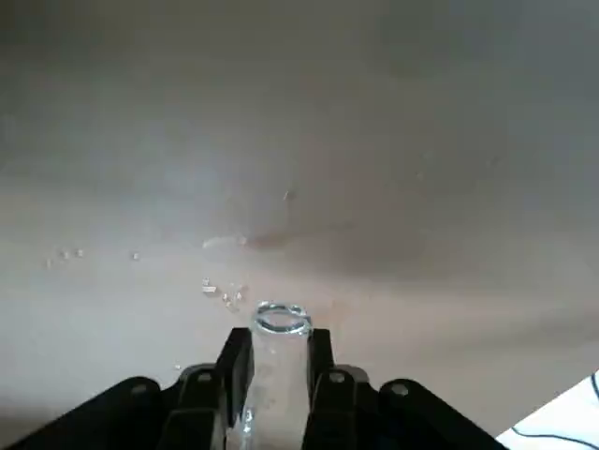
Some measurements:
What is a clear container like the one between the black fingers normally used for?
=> Holding small samples or liquids
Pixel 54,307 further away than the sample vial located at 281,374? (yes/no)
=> Yes
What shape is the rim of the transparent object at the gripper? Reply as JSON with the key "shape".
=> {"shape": "round"}
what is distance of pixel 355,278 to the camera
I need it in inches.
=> Around 11.1 inches
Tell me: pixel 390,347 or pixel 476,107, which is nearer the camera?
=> Pixel 476,107
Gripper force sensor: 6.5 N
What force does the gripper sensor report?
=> 6.5 N
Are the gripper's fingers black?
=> Yes, the gripper's fingers are black.
